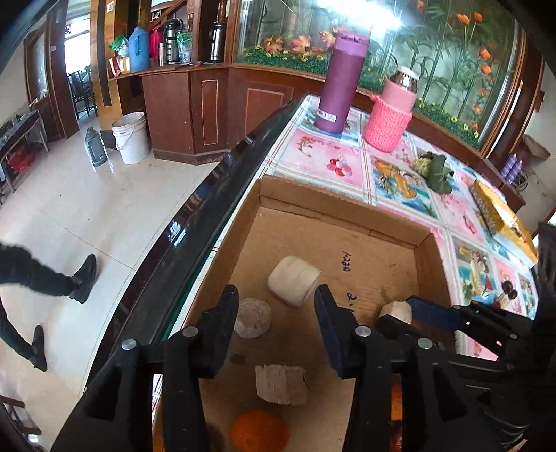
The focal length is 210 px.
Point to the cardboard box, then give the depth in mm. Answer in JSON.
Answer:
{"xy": [347, 205], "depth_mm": 208}

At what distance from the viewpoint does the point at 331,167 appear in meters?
0.306

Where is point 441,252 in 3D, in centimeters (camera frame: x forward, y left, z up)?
(23.4, -23.2, -2.6)

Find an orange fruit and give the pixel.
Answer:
[259, 431]

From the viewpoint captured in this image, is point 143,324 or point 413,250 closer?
point 143,324

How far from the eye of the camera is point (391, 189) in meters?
0.298

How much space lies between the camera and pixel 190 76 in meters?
0.937

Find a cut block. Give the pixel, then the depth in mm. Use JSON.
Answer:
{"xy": [281, 384], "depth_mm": 103}

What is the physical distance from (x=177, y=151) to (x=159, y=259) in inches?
59.19

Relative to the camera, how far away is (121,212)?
1.107 metres

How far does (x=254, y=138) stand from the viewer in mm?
326

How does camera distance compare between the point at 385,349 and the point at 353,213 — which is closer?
the point at 385,349

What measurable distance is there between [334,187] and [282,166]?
77mm

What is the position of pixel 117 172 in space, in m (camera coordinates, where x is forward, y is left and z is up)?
(1.330, 1.297, 0.497)

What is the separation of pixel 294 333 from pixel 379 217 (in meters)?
0.147

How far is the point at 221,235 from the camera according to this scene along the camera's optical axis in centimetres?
20.0

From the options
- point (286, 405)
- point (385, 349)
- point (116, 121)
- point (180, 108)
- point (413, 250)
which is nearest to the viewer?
point (385, 349)

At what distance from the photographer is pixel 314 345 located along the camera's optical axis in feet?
0.478

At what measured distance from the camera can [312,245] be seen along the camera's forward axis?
206mm

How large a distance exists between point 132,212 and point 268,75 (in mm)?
1176
